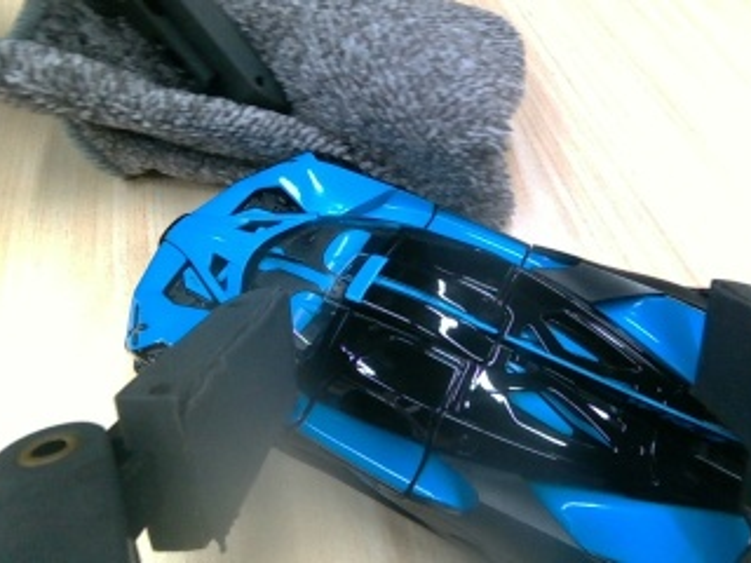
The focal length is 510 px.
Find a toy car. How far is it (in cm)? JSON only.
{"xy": [498, 407], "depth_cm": 8.4}
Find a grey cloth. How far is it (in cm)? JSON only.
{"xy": [400, 71], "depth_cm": 12.8}
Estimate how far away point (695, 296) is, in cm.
9.5
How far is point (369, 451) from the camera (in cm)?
8.2
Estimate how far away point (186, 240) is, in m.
0.108
